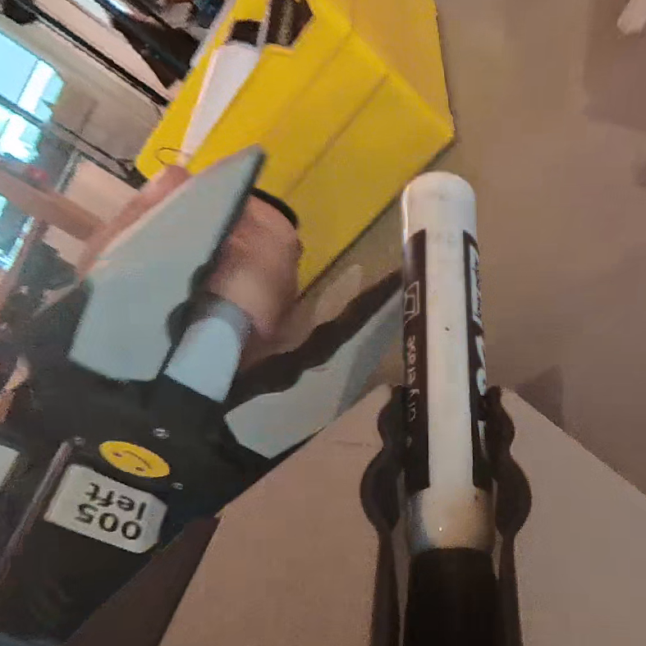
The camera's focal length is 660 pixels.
Can you tell how far the point at (144, 460) is from the camera?
A: 12 cm
B: 6 cm
C: 26 cm
D: 3 cm
C
I want the depth gap: how far behind the point at (240, 593) is the point at (363, 347)?
A: 38 cm
B: 11 cm
C: 20 cm
B
Given 70 cm, is the point at (323, 2) nearer the camera than that?
A: Yes
B: No
A
